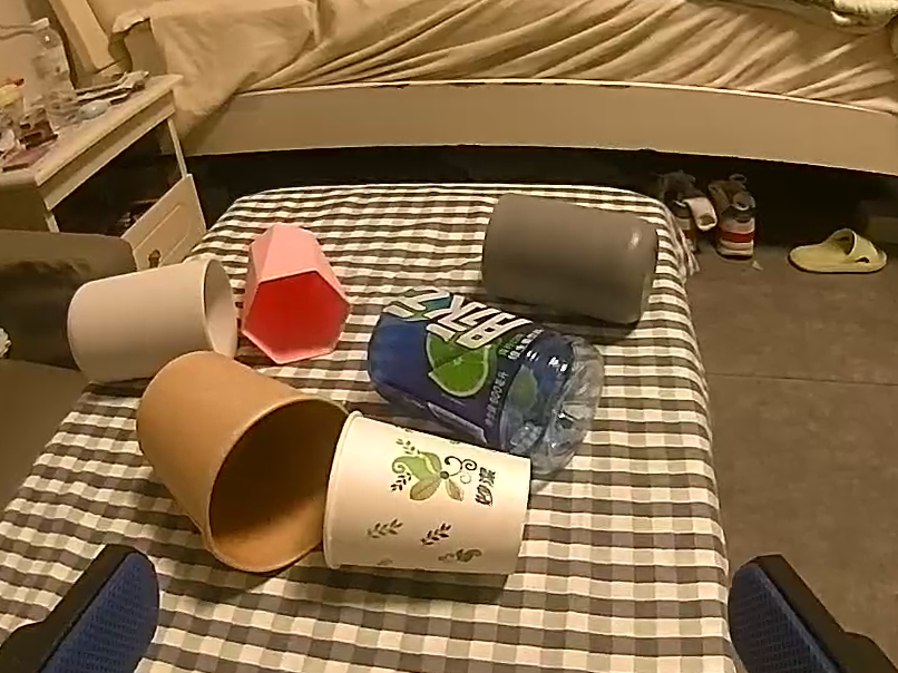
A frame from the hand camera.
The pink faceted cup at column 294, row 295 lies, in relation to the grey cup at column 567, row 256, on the left side of it in the image.
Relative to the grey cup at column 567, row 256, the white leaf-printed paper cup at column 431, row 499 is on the left in the image.
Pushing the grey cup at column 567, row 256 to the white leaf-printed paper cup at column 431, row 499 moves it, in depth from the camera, closer
